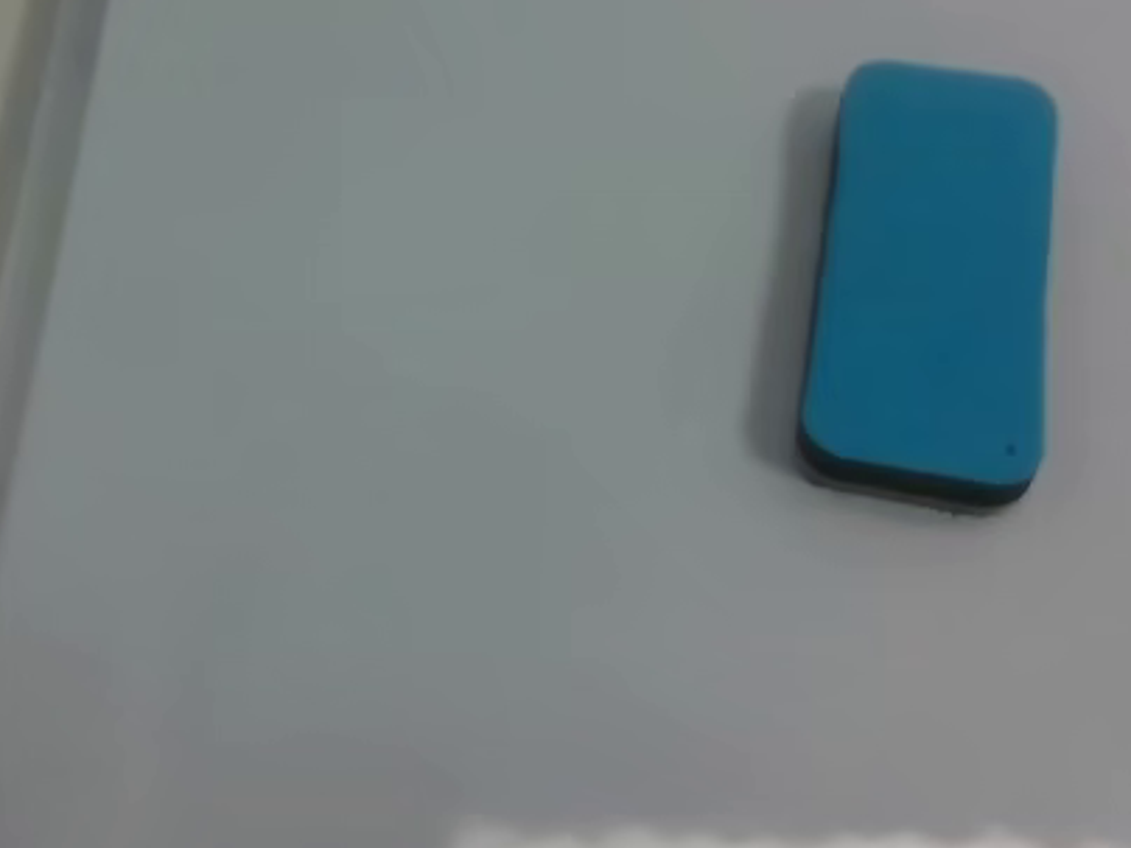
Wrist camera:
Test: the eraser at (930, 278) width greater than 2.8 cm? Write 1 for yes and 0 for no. 1
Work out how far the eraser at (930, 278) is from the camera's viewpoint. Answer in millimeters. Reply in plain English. From where the picture was taken, the eraser at (930, 278) is about 396 mm away.
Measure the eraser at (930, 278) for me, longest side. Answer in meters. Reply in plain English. The real-world length of the eraser at (930, 278) comes to approximately 0.107 m.
